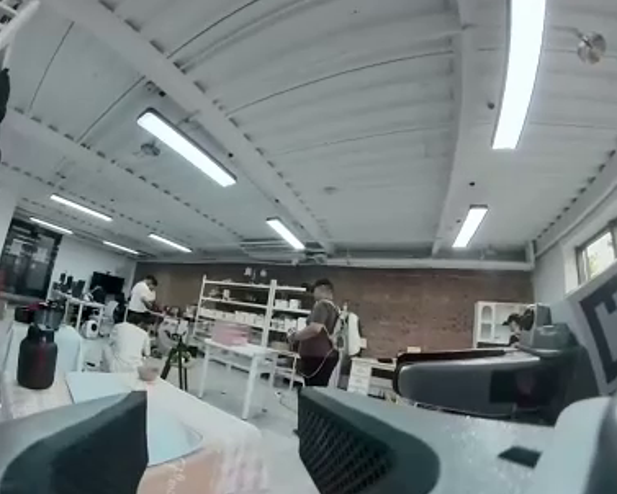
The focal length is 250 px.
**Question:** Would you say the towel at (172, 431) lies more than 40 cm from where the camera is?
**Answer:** yes

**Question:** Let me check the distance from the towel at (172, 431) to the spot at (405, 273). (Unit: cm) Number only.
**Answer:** 495.5

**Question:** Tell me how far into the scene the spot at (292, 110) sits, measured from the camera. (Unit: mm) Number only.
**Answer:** 2095

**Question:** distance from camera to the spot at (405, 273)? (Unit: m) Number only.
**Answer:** 4.950

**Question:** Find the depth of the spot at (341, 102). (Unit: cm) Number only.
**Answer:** 200.3

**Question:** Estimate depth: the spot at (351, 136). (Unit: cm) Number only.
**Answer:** 238.7

